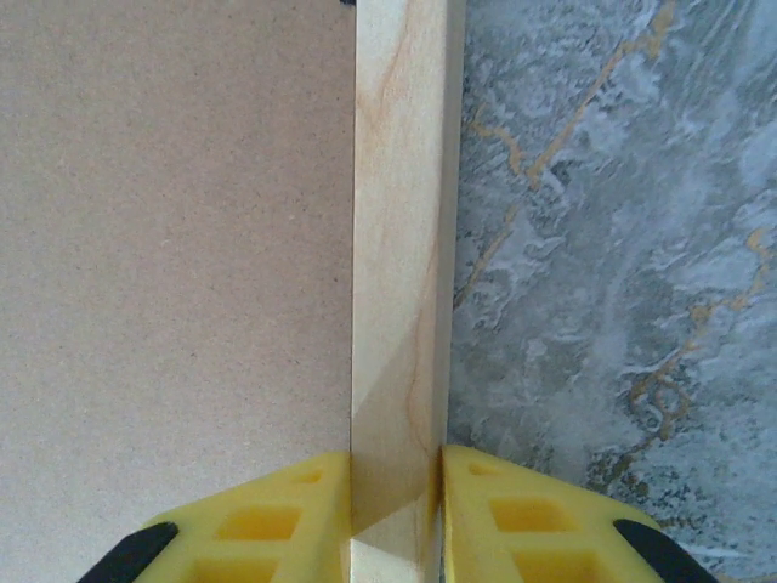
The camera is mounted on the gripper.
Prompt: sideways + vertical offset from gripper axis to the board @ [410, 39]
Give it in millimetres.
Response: 2 to the right; 76 up

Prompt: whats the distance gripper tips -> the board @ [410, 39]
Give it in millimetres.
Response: 78

